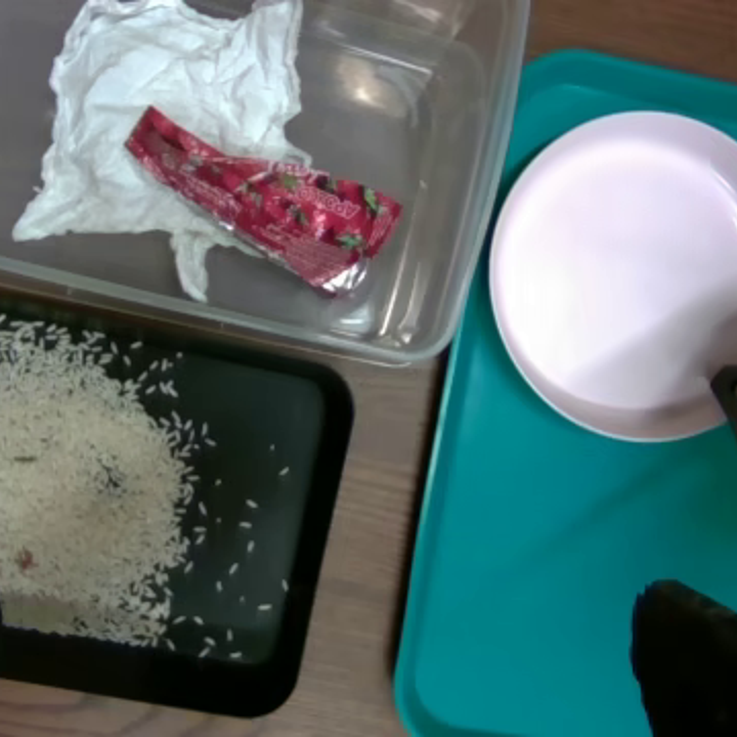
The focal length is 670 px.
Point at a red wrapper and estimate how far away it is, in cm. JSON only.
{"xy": [320, 222], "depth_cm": 33.8}
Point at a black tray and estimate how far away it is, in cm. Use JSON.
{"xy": [273, 402], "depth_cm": 37.5}
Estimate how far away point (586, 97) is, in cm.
39.1
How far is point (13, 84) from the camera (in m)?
0.360
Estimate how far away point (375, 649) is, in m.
0.383
